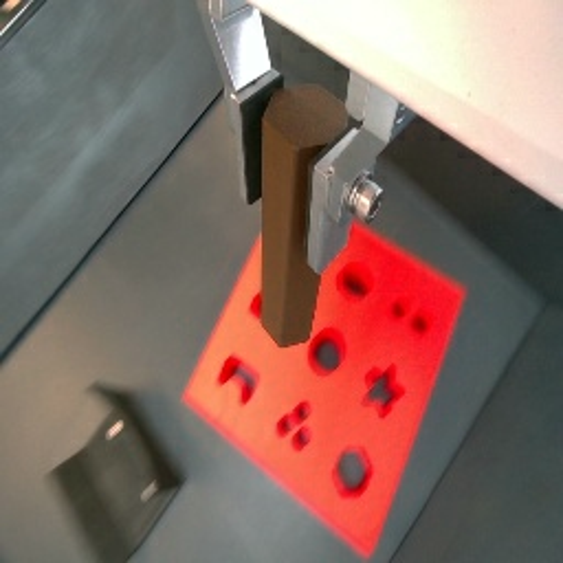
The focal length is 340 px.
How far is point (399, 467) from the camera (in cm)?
34.2
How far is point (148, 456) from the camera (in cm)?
38.2
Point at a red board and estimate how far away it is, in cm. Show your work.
Location: (335, 416)
Endpoints: (218, 322), (420, 419)
Apparent size = sqrt((420 - 218)^2 + (419 - 322)^2) = 224 px
Physical size: about 23.3 cm
Distance from the camera = focal length * physical size / apparent size = 340 * 23.3 / 224 = 35.4 cm
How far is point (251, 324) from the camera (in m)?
0.40
